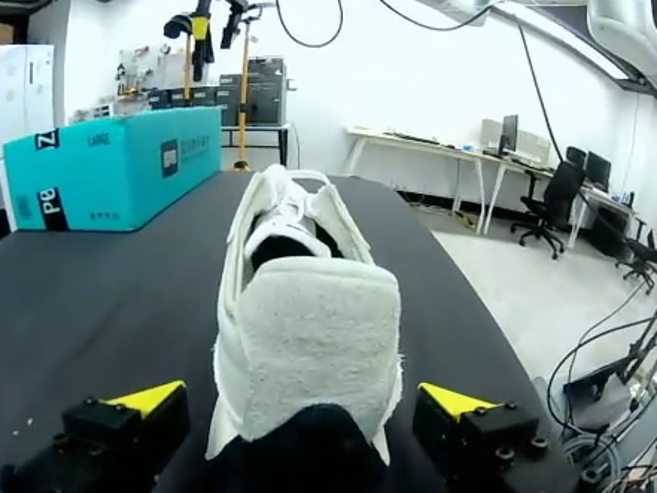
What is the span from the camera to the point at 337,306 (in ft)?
0.26

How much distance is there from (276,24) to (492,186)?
9.361ft

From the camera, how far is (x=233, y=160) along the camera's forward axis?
10.078 feet

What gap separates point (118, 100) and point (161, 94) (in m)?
0.85

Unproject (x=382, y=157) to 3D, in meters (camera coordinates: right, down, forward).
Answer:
(0.591, -0.979, 3.303)

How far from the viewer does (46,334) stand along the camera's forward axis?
17.1 cm

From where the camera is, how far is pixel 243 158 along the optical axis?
246.3 centimetres

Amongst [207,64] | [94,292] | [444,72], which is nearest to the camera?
[94,292]

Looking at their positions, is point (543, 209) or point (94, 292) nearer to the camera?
point (94, 292)

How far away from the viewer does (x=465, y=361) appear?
20.9cm

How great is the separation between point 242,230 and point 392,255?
0.23 m

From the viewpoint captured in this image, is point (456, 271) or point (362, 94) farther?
point (362, 94)

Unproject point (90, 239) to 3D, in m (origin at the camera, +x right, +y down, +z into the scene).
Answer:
(-0.316, -0.018, 0.332)

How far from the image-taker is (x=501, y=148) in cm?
280.8

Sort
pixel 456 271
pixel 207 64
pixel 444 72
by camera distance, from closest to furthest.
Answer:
pixel 456 271 < pixel 207 64 < pixel 444 72

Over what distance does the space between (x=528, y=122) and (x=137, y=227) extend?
4.06m

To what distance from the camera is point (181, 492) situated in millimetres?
101

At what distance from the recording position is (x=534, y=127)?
3.04 meters

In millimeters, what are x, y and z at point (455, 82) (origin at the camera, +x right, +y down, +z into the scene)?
(1380, -1778, 2852)

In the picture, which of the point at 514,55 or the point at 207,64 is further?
the point at 514,55

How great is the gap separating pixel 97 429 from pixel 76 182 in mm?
412

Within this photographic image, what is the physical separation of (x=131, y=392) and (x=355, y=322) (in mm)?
159

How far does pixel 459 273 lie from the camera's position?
0.34 metres
